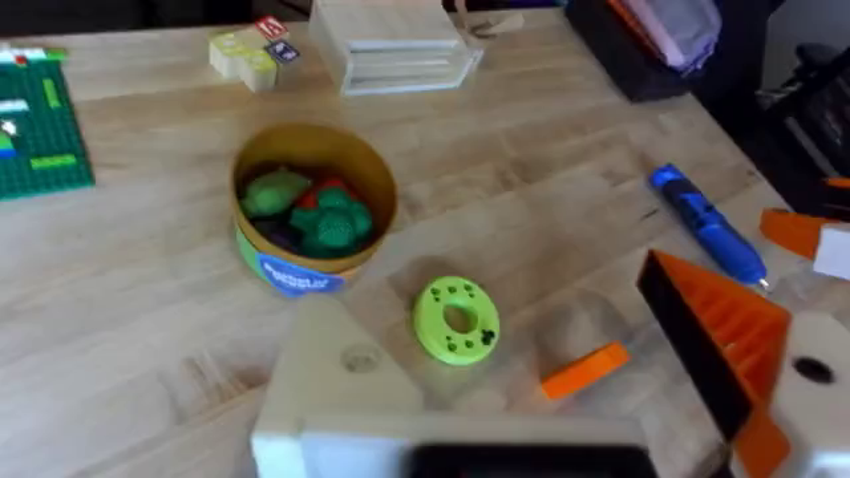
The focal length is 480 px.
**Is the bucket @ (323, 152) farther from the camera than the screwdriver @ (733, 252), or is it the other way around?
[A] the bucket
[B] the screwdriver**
B

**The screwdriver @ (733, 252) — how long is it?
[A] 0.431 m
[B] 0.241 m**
B

